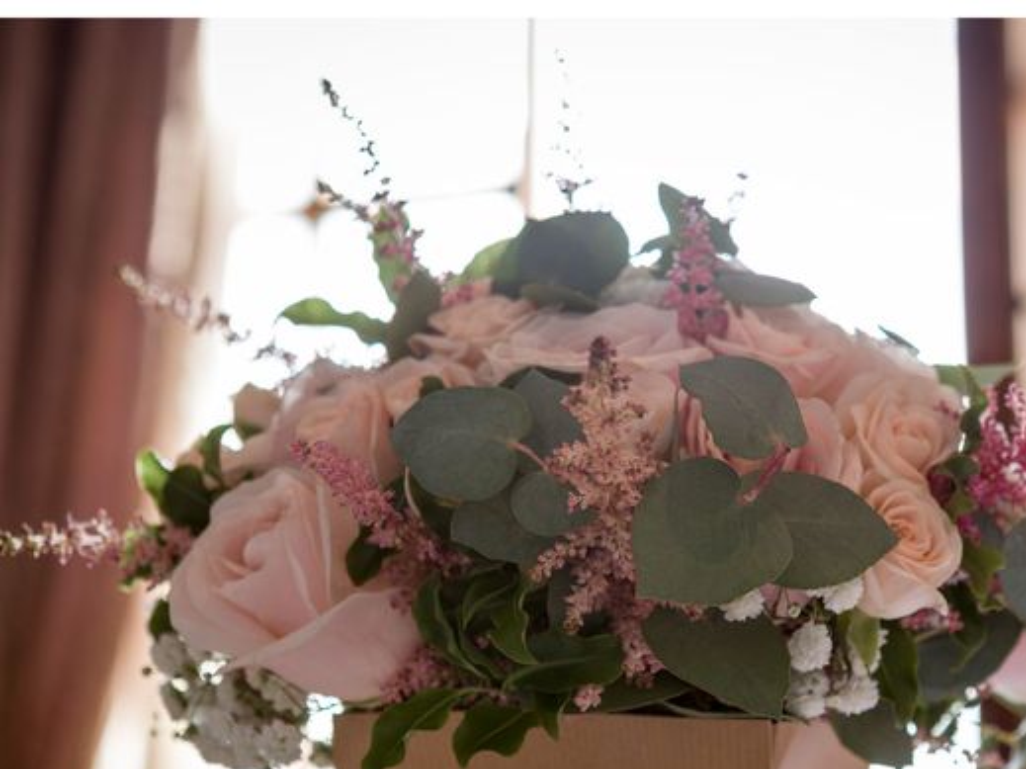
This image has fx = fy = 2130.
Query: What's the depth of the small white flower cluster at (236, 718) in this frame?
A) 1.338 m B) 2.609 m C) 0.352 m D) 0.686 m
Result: D) 0.686 m
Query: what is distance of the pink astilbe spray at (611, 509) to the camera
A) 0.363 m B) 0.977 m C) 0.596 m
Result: C) 0.596 m
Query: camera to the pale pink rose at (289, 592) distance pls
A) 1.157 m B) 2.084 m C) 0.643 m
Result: C) 0.643 m
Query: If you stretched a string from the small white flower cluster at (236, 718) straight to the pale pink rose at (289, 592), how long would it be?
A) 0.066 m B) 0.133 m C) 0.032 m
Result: A) 0.066 m
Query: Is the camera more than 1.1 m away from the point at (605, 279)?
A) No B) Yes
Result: A) No
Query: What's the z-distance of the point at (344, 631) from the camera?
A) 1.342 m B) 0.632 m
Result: B) 0.632 m
